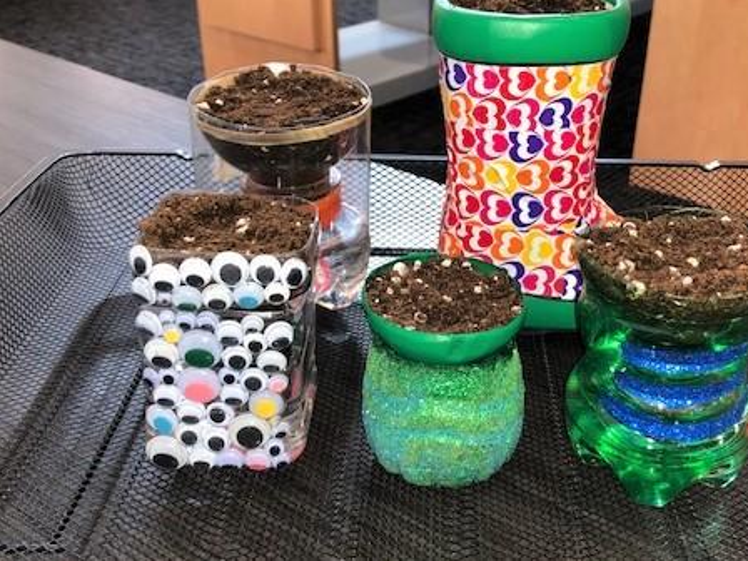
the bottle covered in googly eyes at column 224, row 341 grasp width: 6 cm
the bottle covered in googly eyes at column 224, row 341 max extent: 10 cm
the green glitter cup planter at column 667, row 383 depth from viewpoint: 50 cm
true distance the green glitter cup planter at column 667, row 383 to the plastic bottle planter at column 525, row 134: 12 cm
